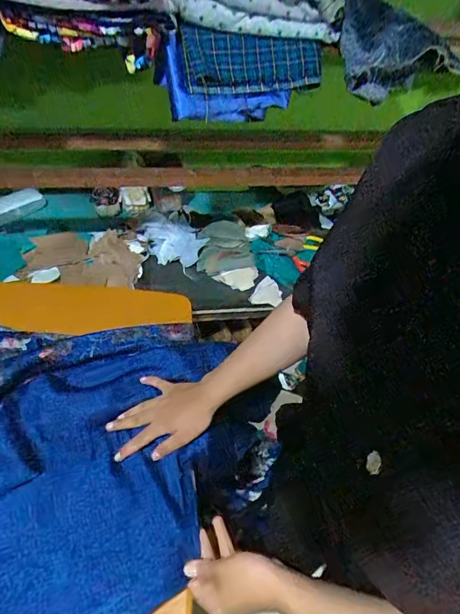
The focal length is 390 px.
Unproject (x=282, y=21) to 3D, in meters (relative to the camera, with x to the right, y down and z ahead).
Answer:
(0.074, -0.400, 0.541)

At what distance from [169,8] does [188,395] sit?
19.93 inches

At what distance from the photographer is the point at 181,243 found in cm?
95.4

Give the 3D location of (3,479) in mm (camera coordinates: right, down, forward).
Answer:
(-291, 221, 496)

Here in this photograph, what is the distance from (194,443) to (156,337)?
203mm

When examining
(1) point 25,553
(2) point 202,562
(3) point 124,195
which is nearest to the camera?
(2) point 202,562

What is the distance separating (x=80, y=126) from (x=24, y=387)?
508 mm

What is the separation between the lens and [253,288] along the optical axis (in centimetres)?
89.7

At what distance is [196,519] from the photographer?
18.59 inches

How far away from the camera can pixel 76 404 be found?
549 mm

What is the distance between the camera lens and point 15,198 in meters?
0.973

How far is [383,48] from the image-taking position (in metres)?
0.539

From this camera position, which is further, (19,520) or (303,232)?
(303,232)

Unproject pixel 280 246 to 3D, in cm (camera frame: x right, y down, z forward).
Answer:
(12.5, -14.9, 95.3)

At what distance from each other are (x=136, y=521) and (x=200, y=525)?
3.35 inches

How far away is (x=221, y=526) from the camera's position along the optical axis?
446 millimetres

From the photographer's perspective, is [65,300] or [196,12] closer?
[196,12]

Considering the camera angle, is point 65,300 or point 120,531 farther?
point 65,300

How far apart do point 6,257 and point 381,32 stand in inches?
34.08

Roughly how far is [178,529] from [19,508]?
203 mm

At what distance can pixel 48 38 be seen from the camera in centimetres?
50.0

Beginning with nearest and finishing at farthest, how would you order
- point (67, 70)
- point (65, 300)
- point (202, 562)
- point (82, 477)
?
point (202, 562) < point (82, 477) < point (67, 70) < point (65, 300)

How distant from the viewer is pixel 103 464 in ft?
1.744
